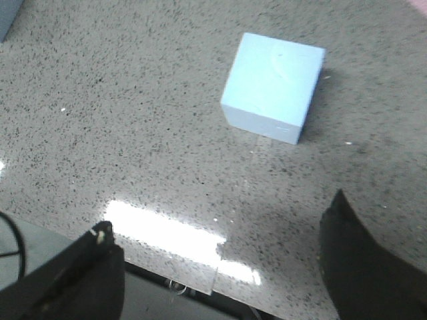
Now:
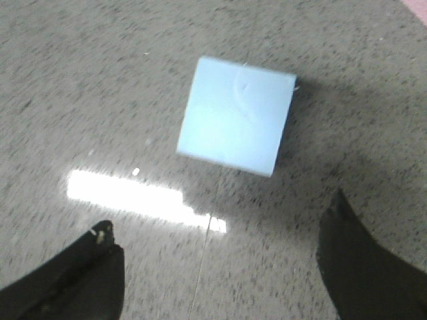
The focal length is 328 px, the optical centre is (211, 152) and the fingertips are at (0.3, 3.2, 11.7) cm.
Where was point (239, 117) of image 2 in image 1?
[274, 78]
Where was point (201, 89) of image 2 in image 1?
[245, 54]
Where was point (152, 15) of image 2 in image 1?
[207, 17]
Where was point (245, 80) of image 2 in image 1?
[282, 49]
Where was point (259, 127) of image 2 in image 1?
[291, 87]
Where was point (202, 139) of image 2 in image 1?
[242, 95]
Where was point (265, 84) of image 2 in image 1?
[298, 54]
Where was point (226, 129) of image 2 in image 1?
[262, 87]
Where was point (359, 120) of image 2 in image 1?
[385, 106]
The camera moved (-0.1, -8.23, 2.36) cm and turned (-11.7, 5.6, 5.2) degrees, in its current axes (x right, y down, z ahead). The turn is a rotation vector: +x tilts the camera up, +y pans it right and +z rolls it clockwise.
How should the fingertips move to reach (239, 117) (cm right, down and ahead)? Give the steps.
Same point in image 1: (274, 78)
Lens distortion: small
Corrected for the turn = (274, 78) rotated by (11.7, -5.6, -5.2) degrees = (234, 0)
Parallax in y = 0 - 117 = -117 px
Pixels from centre = 0 - 152 = -152 px
Depth = (focal length * move down - pixels from centre * move ahead) / parallax = (328 * (-8.23) - (-152) * 2.36) / (-117) = (-2699.44 - (-358.72)) / (-117) = -2340.72 / (-117) = 20.0 cm
Right of the camera = (x - centre x) * depth / focal length = (239 - 211) * 20.0 / 328 = 1.7 cm
Down from the camera = (y - centre y) * depth / focal length = (117 - 152) * 20.0 / 328 = -2.1 cm
From the fingertips = (right, down, depth) - fingertips = (1.7, -2.1, 20.0) - (0.3, 3.2, 11.7) = (1.4, -5.3, 8.3) cm
Between the fingers? no
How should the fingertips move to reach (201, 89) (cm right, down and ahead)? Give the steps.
Same point in image 1: (245, 54)
Lens distortion: small
Corrected for the turn = (245, 54) rotated by (11.7, -5.6, -5.2) degrees = (201, -26)
Parallax in y = -26 - 89 = -115 px
Pixels from centre = -26 - 152 = -178 px
Depth = (focal length * move down - pixels from centre * move ahead) / parallax = (328 * (-8.23) - (-178) * 2.36) / (-115) = (-2699.44 - (-420.08)) / (-115) = -2279.36 / (-115) = 19.8 cm
Right of the camera = (x - centre x) * depth / focal length = (201 - 211) * 19.8 / 328 = -0.6 cm
Down from the camera = (y - centre y) * depth / focal length = (89 - 152) * 19.8 / 328 = -3.8 cm
From the fingertips = (right, down, depth) - fingertips = (-0.6, -3.8, 19.8) - (0.3, 3.2, 11.7) = (-0.9, -7.0, 8.1) cm
Between the fingers? no
